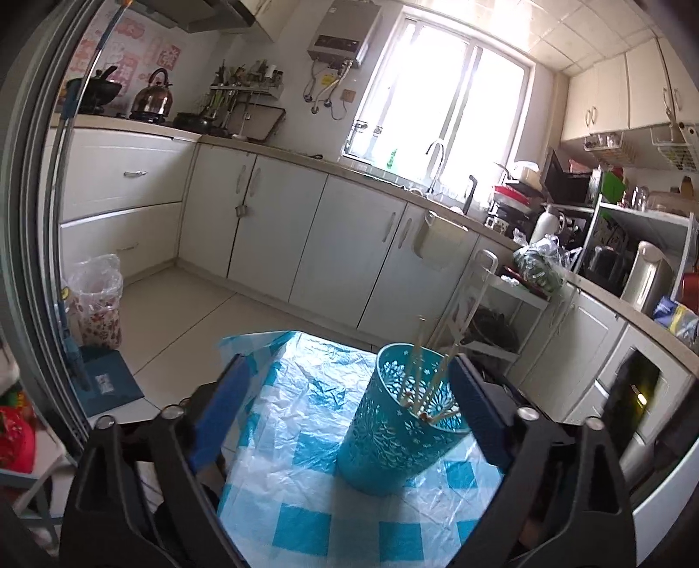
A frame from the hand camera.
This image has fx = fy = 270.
Where along the depth axis is the blue-and-white checked plastic cloth at (305, 437), counting from the camera?
1. 49.0 cm
2. 31.1 cm
3. 19.8 cm
2. 31.1 cm
What's the distance from my viewpoint to the teal cut-out basket at (393, 437)?
1. 36.5 cm
2. 21.5 cm
3. 7.5 cm
4. 12.7 cm
2. 21.5 cm
For this image, determine the depth of the point at (347, 367).
1. 33.5 cm
2. 48.3 cm
2. 48.3 cm
Give the depth of the kettle at (153, 94) relative to the camera.
1. 20.9 cm
2. 85.0 cm
3. 42.1 cm
2. 85.0 cm
How far back from the lens is the point at (440, 100)?
1. 408.5 cm
2. 249.0 cm
3. 151.8 cm
3. 151.8 cm
